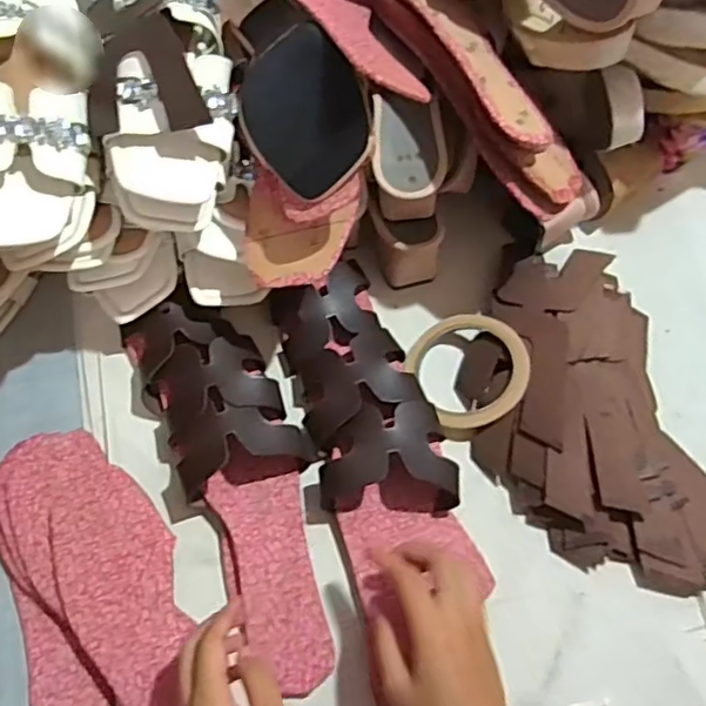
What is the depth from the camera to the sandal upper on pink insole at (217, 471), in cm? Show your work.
Opposite edges: (167, 300), (334, 668)
Real size across the line of sight ≈ 31.2 cm
Size in pixels = √((334 - 167)² + (668 - 300)²) = 404 px
Focal length ≈ 680 px
Depth = focal length × real size / size in pixels = 680 × 31.2 / 404 = 52.5 cm
